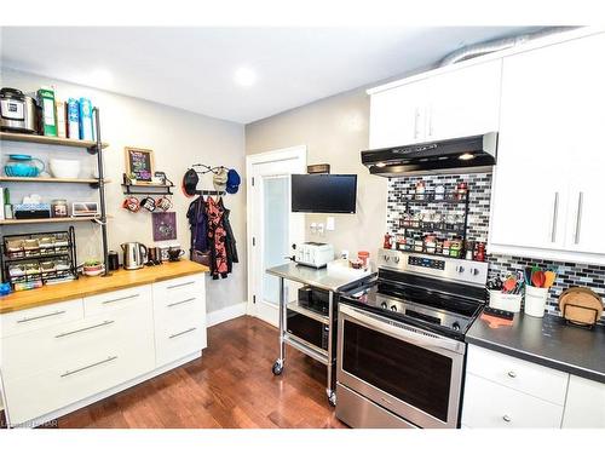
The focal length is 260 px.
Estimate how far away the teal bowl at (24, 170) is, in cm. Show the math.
Endpoints: (4, 169), (40, 169)
Actual size ≈ 25.5 cm
Apparent size = 40 - 4 = 36 px
Distance from the camera = focal length * actual size / apparent size = 260 * 25.5 / 36 = 184.2 cm
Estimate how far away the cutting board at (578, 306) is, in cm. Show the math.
Endpoints: (558, 306), (603, 306)
Actual size ≈ 23.1 cm
Apparent size = 603 - 558 = 45 px
Distance from the camera = focal length * actual size / apparent size = 260 * 23.1 / 45 = 133.5 cm
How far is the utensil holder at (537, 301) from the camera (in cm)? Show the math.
Endpoints: (535, 286), (535, 317)
Actual size ≈ 16.9 cm
Apparent size = 317 - 286 = 31 px
Distance from the camera = focal length * actual size / apparent size = 260 * 16.9 / 31 = 141.7 cm
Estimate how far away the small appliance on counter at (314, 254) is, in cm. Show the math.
Endpoints: (294, 253), (333, 256)
Actual size ≈ 35.1 cm
Apparent size = sqrt((333 - 294)^2 + (256 - 253)^2) = 39 px
Distance from the camera = focal length * actual size / apparent size = 260 * 35.1 / 39 = 234.0 cm
